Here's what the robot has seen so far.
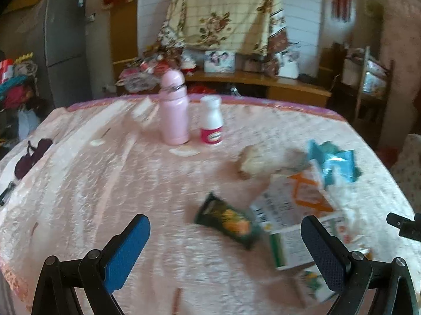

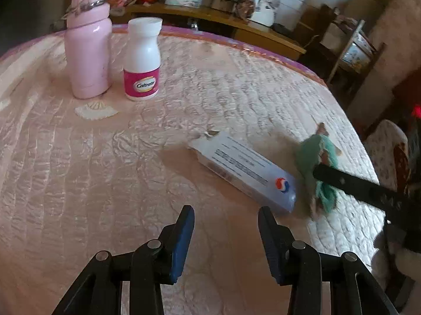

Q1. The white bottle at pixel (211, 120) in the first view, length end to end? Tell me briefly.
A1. around 10.7 cm

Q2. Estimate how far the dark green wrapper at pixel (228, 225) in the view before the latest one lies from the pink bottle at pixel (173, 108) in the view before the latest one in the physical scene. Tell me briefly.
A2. Estimated: 26.0 cm.

